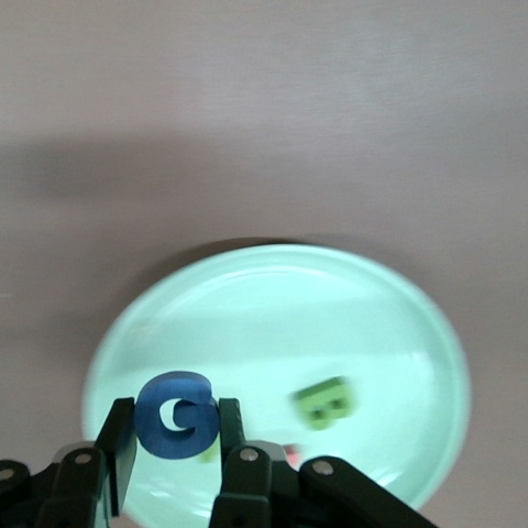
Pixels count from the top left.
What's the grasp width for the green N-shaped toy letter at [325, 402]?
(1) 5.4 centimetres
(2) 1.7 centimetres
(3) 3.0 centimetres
3
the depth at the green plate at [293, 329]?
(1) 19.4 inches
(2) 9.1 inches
2
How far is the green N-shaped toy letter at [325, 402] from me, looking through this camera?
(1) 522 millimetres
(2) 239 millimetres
2
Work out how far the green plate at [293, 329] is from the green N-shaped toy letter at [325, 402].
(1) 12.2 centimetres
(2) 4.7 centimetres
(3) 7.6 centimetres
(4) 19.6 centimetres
2
